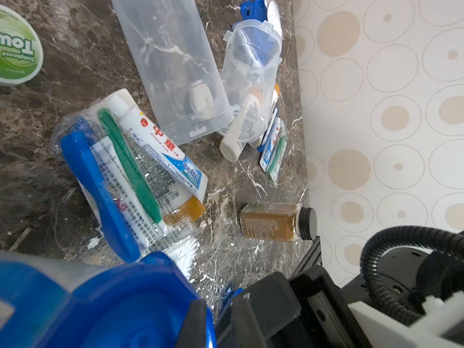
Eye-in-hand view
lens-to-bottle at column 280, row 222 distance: 374mm
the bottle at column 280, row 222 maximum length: 110mm
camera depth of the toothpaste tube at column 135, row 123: 193mm
